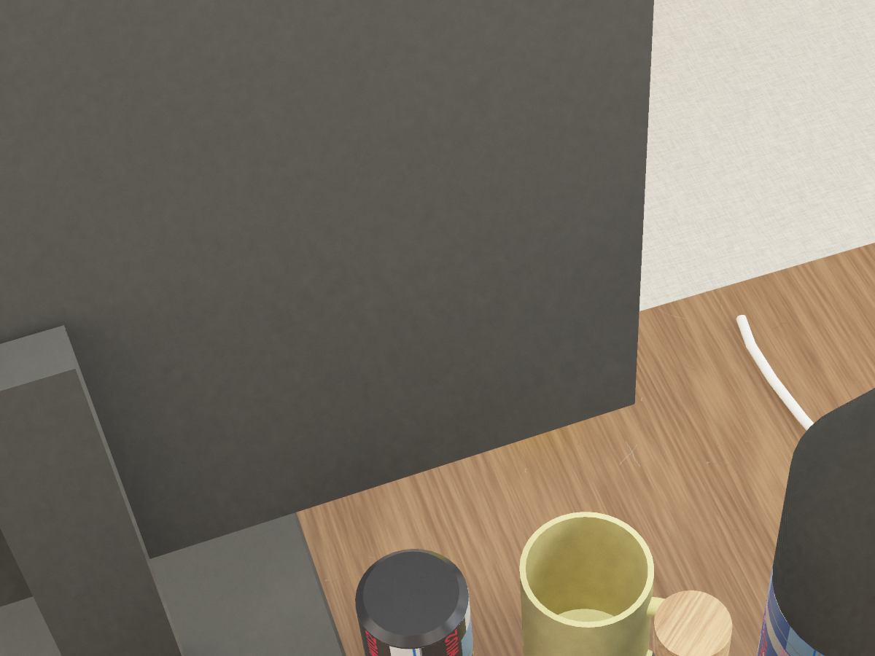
Between the surface at x=776, y=43 and the surface at x=480, y=268, the lens is nearest to the surface at x=480, y=268.
Between the surface at x=849, y=138 and the surface at x=590, y=123, the one lying at greater depth is the surface at x=849, y=138.
The z-distance from the camera to the surface at x=68, y=575 is 78.1 centimeters.
The camera's distance to the surface at x=347, y=208 comes out to 70.3 centimeters.
The surface at x=68, y=575 and the surface at x=776, y=43 sit about 199.0 centimeters from each other.
Going straight from the surface at x=347, y=208 to the surface at x=590, y=123 covers 11.1 centimeters.
The distance separating the surface at x=849, y=138 and the surface at x=480, y=268 is roughly 177.4 centimeters.
